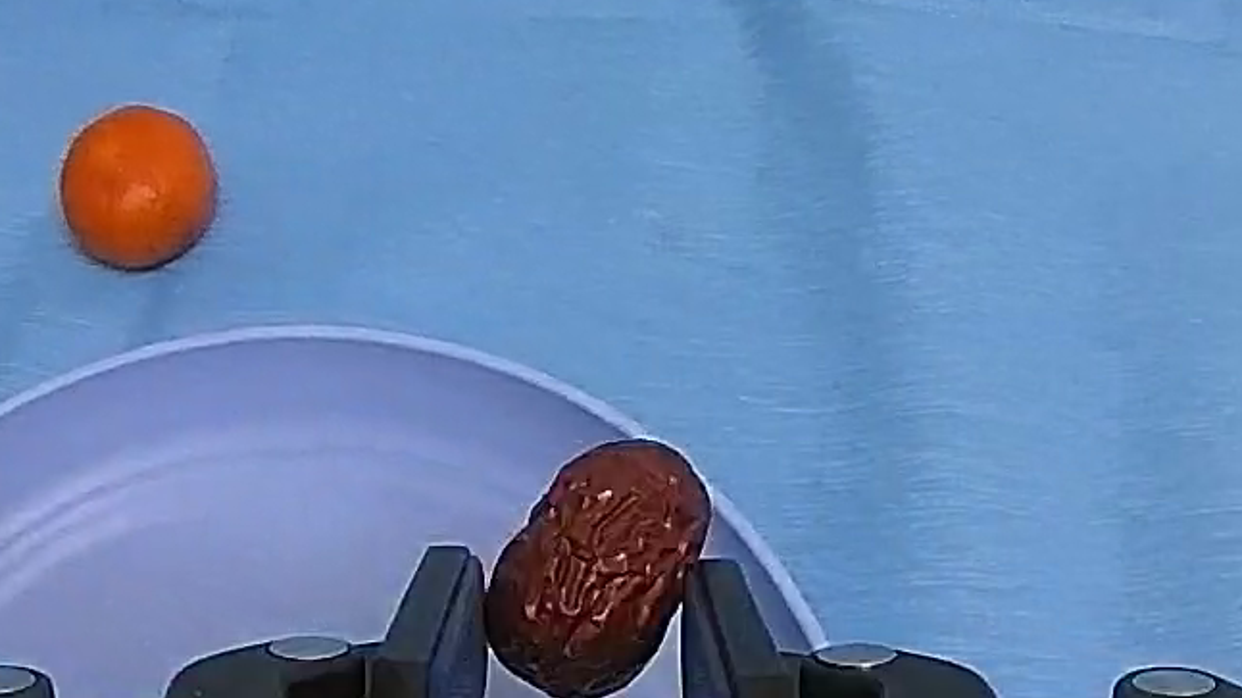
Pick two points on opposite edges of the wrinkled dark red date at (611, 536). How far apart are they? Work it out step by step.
Physical size ≈ 2.9 cm
Edge pixels: (536, 688), (658, 444)
Size in the image = sqrt((658 - 536)^2 + (688 - 444)^2) = 273 px
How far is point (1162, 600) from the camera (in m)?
0.25
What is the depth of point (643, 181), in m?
0.32
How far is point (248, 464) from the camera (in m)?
0.27
